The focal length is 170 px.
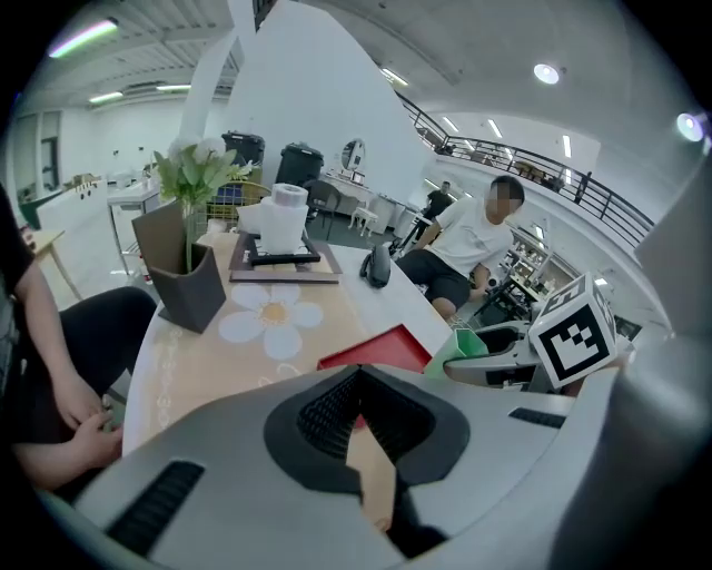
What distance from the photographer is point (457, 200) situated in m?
0.918

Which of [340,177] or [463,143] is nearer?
[340,177]

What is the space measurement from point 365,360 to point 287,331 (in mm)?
133

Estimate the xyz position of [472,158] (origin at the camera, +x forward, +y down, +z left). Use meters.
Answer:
(3.629, -3.631, -3.325)

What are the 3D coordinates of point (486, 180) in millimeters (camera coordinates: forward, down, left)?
(3263, -2631, -3301)

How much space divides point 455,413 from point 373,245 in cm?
261.1

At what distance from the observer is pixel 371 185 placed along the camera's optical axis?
3020 mm

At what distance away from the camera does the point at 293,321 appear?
270 millimetres

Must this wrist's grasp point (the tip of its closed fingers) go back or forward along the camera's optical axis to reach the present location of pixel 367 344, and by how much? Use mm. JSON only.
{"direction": "forward", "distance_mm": 170}

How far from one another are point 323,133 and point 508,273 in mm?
4704

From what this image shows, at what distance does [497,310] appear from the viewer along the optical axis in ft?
7.001

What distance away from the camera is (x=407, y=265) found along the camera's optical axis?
3.261 feet

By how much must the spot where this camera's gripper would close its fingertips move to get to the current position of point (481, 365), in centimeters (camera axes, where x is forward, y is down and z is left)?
(3.5, 3.4, -12.4)

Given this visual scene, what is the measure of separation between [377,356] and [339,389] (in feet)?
0.668

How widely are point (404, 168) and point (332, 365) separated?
3935 mm

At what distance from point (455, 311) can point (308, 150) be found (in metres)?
2.287

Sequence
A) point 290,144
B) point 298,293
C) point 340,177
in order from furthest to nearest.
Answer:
1. point 340,177
2. point 290,144
3. point 298,293

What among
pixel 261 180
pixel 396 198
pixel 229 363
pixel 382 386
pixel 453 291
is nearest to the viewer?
pixel 382 386

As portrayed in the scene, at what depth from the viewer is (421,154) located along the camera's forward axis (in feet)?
9.812

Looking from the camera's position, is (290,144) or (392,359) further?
(290,144)

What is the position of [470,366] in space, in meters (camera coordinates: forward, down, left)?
(0.153, 0.092, -0.124)

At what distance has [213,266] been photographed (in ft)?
0.652

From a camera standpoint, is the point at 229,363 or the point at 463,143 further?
the point at 463,143

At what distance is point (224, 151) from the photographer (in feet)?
0.563

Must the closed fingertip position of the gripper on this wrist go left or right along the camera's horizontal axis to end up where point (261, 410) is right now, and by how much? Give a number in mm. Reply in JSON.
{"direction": "left", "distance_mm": 47}

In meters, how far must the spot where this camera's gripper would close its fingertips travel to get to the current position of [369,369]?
0.013

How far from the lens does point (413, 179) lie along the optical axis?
329.8cm
